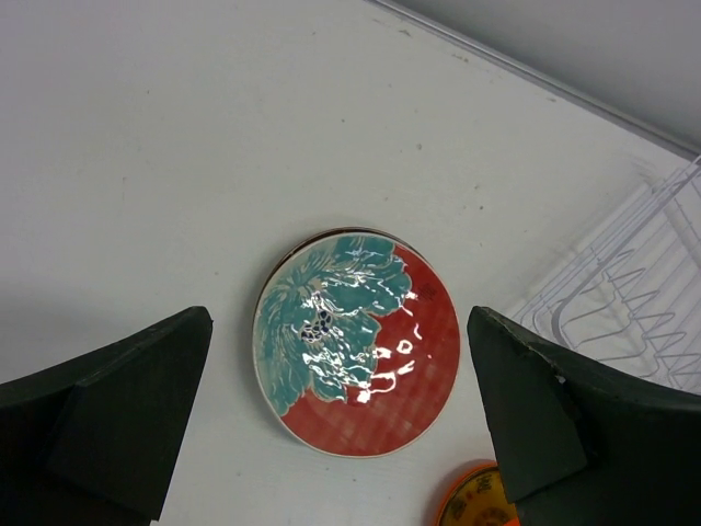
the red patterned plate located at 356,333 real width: 21.0cm
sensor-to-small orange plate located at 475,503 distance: 45.4cm
